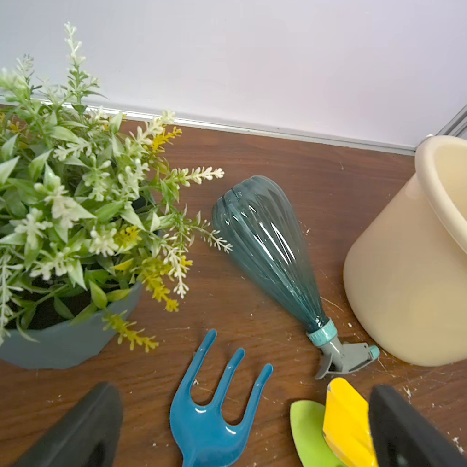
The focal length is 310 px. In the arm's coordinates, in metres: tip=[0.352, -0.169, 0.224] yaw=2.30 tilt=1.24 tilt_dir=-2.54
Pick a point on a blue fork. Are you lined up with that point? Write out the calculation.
Blue fork: pixel (211, 440)
Going straight down, the gripper lands at: (147, 464)
Gap right in the image ≈ 0.048 m
Gap up in the image ≈ 0.016 m
Image right, in the arm's axes = (cos(yaw), sin(yaw)) = (cos(2.30), sin(2.30)) = (-0.666, 0.746)
Image up, in the arm's axes = (-sin(yaw), cos(yaw)) = (-0.746, -0.666)
Move = gap right * image right + gap up * image up = 0.048 * (-0.666, 0.746) + 0.016 * (-0.746, -0.666) = (-0.044, 0.025) m
New position = tip + move = (0.352, -0.169) + (-0.044, 0.025) = (0.308, -0.144) m
Length of the move = sqrt((-0.044)^2 + 0.025^2) = 0.051 m
Lined up (within 0.02 m)? 0.051 >= 0.02, so no
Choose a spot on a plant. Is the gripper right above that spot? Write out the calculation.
Plant: pixel (30, 199)
Going straight down, the gripper lands at: (147, 464)
Gap right in the image ≈ -0.087 m
Gap up in the image ≈ 0.065 m
Image right, in the arm's axes = (cos(yaw), sin(yaw)) = (cos(2.30), sin(2.30)) = (-0.666, 0.746)
Image up, in the arm's axes = (-sin(yaw), cos(yaw)) = (-0.746, -0.666)
Move = gap right * image right + gap up * image up = -0.087 * (-0.666, 0.746) + 0.065 * (-0.746, -0.666) = (0.009, -0.108) m
New position = tip + move = (0.352, -0.169) + (0.009, -0.108) = (0.361, -0.277) m
Length of the move = sqrt(0.009^2 + (-0.108)^2) = 0.108 m
Lined up (within 0.02 m)? 0.108 >= 0.02, so no
